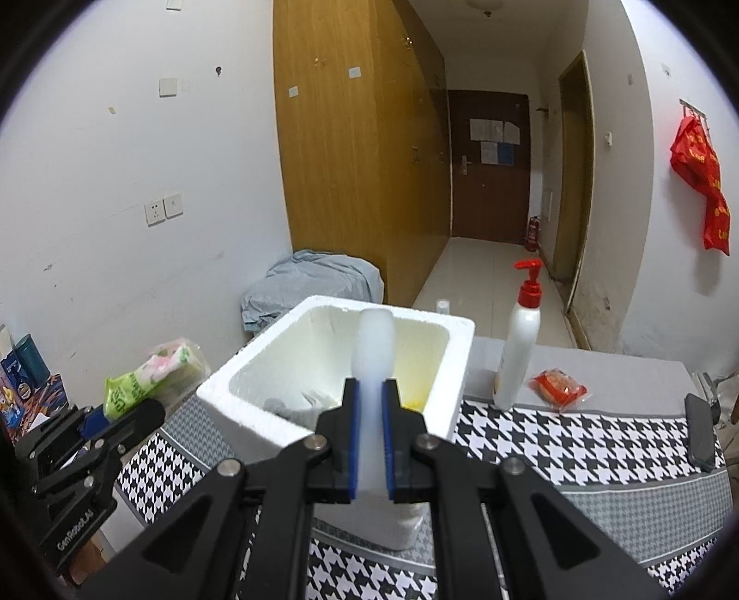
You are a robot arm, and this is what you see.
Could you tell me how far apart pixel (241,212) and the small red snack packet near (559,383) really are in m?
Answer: 1.39m
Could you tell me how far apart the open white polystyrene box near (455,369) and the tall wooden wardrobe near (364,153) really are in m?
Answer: 1.28m
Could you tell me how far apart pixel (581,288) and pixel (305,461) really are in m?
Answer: 2.16m
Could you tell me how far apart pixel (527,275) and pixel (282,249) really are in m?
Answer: 2.31m
